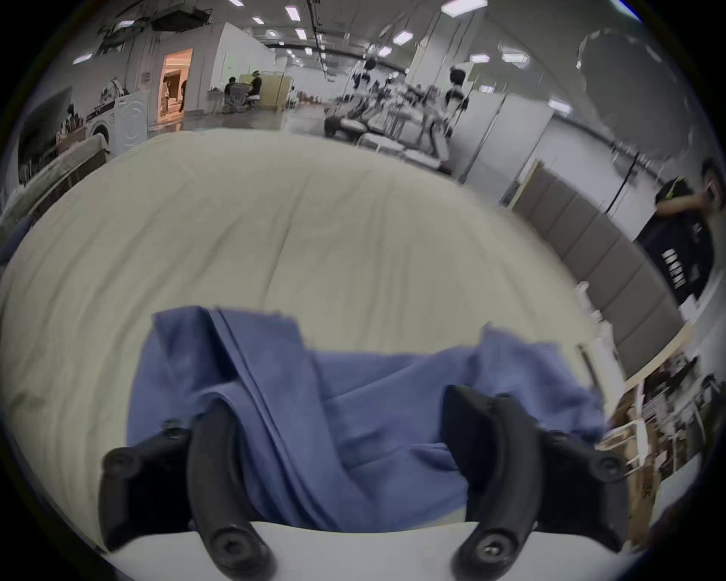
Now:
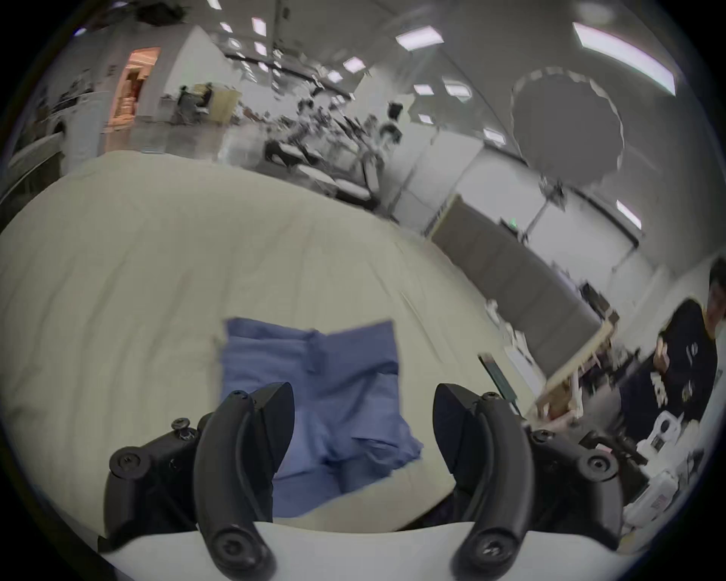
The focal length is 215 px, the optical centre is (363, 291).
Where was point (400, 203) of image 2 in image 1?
[472, 174]
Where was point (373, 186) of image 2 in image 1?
[444, 155]
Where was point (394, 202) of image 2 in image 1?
[465, 172]
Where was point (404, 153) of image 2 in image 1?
[472, 122]
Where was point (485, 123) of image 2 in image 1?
[549, 89]
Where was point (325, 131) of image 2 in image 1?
[385, 104]
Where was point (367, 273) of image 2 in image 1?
[458, 235]
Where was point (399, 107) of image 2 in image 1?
[462, 73]
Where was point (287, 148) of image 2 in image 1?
[349, 123]
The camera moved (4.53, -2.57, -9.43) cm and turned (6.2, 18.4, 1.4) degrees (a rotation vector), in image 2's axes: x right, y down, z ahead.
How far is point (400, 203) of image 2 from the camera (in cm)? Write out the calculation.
Same point in image 1: (472, 174)
Lens distortion: too large to triangulate
Depth by eye ≈ 343.7 cm
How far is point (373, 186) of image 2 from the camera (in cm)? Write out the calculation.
Same point in image 1: (444, 155)
Lens distortion: too large to triangulate
Depth by eye ≈ 261.7 cm
